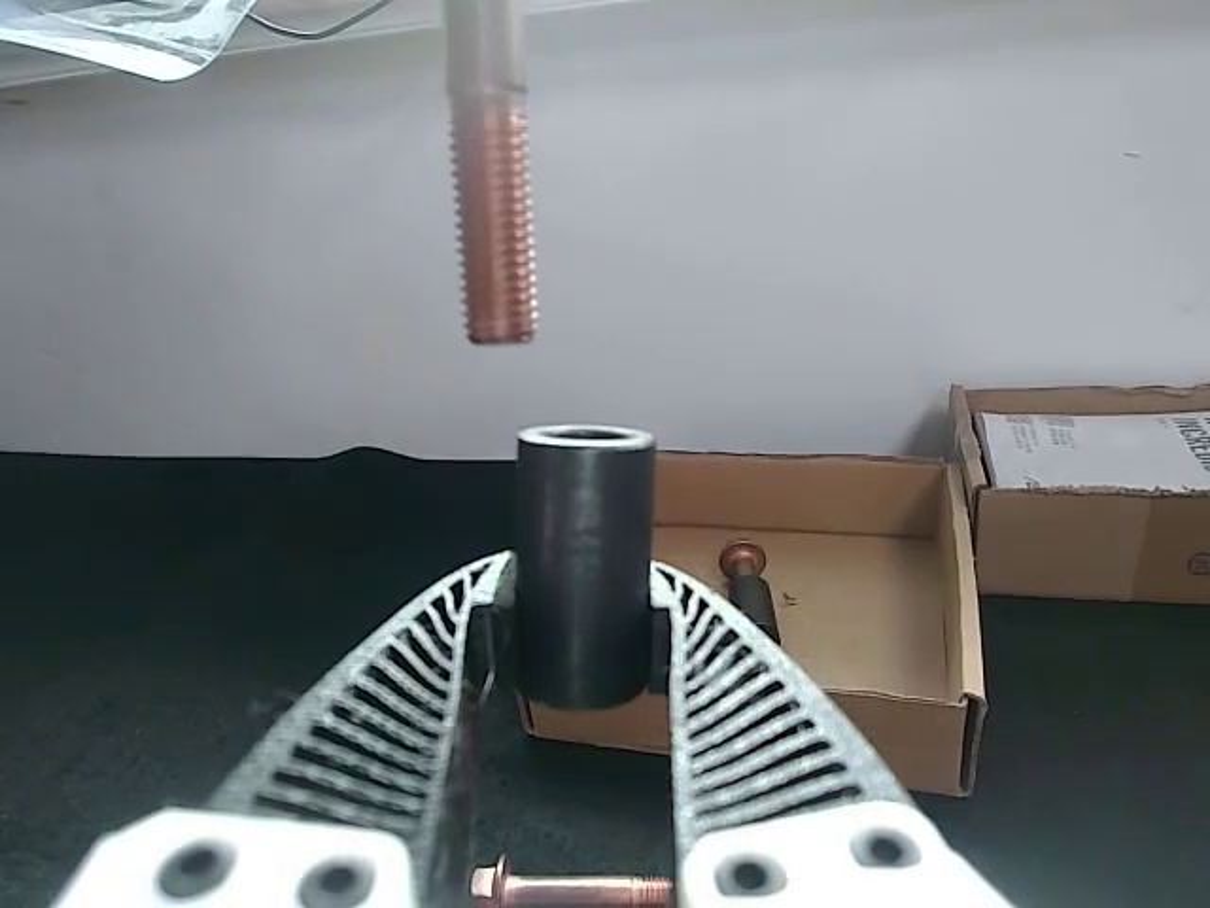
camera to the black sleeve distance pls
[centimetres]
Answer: 11.4
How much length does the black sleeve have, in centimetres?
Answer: 3.9
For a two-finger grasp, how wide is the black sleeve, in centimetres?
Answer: 1.9
